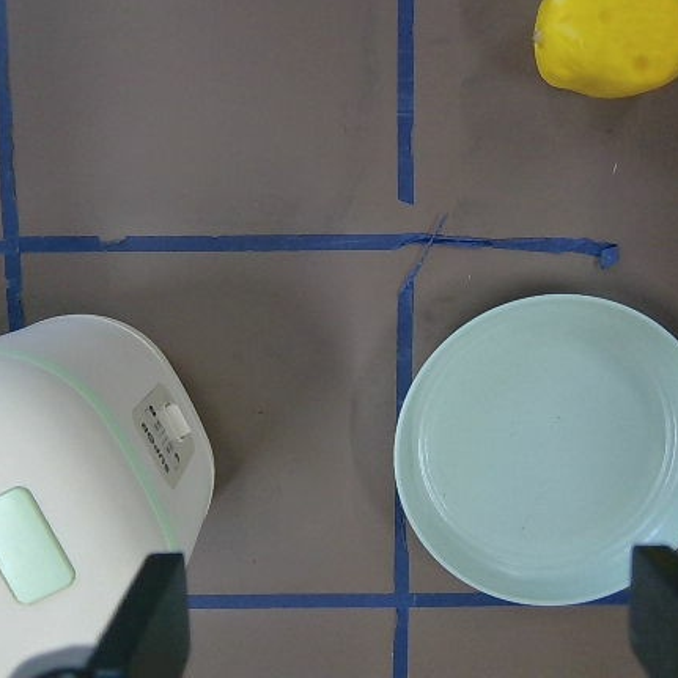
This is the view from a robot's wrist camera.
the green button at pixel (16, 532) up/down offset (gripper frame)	4.3 cm down
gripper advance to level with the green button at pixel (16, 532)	12.0 cm
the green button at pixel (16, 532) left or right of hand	Left
